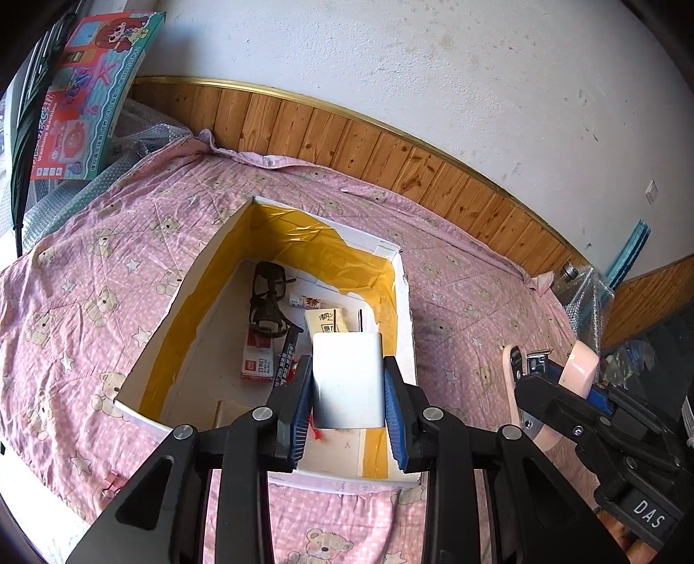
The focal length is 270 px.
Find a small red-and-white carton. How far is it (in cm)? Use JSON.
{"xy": [258, 365], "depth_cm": 28.8}
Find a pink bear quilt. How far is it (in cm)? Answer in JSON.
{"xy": [130, 260], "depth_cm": 31.5}
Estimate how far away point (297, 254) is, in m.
0.394
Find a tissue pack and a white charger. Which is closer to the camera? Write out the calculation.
Tissue pack: pixel (325, 321), depth ≈ 35.5 cm
White charger: pixel (347, 378), depth ≈ 10.7 cm
Depths: 10.7 < 35.5
Answer: white charger
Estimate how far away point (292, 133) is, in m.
0.607
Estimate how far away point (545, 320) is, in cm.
69.3
